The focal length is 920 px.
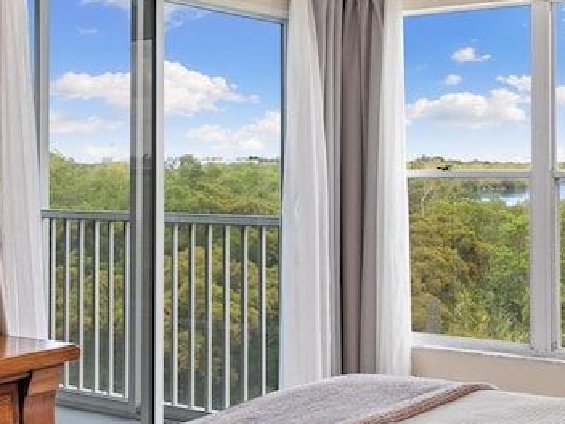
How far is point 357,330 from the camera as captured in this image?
180 inches

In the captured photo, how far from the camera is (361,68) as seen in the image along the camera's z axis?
4555 millimetres

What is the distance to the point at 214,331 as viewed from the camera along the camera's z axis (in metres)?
4.24

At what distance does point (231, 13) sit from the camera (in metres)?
4.25

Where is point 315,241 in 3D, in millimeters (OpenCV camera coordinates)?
(158, 141, 4370)

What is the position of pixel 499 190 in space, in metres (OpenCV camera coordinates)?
(1.04, -0.10, 4.33)

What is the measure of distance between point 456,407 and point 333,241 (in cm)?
235

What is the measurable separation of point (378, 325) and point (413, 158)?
862 mm

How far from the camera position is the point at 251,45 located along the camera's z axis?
4.36 m

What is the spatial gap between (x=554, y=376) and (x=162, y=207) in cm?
191

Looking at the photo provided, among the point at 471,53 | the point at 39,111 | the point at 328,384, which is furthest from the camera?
the point at 471,53

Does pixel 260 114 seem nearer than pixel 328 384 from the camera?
No

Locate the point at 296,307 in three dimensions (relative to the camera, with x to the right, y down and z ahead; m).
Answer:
(0.07, 0.45, 4.38)

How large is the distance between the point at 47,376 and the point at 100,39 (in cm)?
152

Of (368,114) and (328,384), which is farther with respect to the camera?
(368,114)

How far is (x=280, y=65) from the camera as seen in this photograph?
4.52 metres

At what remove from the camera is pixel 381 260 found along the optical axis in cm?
445

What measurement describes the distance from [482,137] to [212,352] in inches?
64.2

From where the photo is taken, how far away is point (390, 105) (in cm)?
442

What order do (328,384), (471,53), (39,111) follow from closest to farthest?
(328,384) → (39,111) → (471,53)

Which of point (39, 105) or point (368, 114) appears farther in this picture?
point (368, 114)

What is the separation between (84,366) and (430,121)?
80.4 inches

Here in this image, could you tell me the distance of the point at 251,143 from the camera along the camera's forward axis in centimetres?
437
